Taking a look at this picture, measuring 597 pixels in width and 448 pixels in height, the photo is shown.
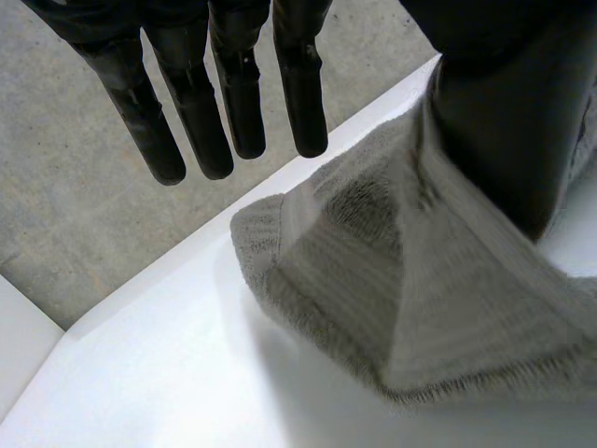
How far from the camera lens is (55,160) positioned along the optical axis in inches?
21.48

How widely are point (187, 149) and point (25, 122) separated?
226 mm

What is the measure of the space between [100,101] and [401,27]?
0.511 m

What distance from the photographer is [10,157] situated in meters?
0.530

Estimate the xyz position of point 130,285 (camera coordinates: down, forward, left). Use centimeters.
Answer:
(9.1, 57.0, 26.5)

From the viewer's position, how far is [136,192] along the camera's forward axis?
58.5 centimetres

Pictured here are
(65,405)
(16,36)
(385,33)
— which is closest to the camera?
(65,405)

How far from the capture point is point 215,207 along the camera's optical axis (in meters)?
0.621

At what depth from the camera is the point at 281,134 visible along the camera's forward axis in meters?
0.624

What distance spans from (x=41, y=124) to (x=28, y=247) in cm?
19.0

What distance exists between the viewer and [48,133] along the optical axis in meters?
0.536

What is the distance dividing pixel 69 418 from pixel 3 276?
0.389 meters

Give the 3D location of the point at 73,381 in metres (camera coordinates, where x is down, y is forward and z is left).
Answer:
(0.155, 0.365, 0.228)

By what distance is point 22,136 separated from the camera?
0.528 meters

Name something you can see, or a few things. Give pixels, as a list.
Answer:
- towel [420, 281]

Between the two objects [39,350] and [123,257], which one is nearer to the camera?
[39,350]

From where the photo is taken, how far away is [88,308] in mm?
602

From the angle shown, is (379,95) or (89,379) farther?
(379,95)
